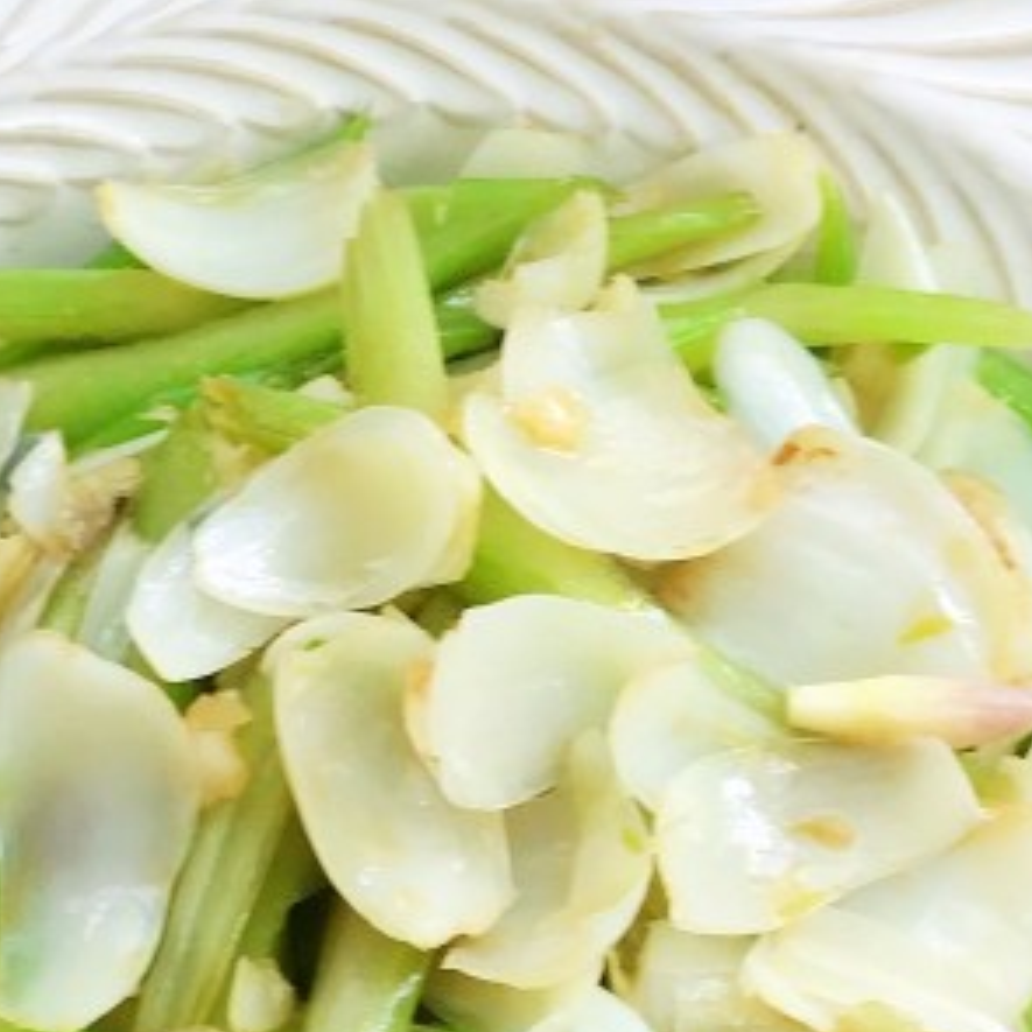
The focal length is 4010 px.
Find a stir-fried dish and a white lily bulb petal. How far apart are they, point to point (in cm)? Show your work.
Stir-fried dish: at (435, 925), depth ≈ 36.7 cm
White lily bulb petal: at (82, 827), depth ≈ 37.6 cm
Difference across the image ≈ 3.4 cm
Depth difference = 37.6 − 36.7 = 0.9 cm
Total distance = √(difference across the image² + depth difference²) = √(3.4² + 0.9²) = 3.5 cm
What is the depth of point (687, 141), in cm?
43.0
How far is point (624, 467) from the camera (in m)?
0.39
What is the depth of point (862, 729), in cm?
37.5
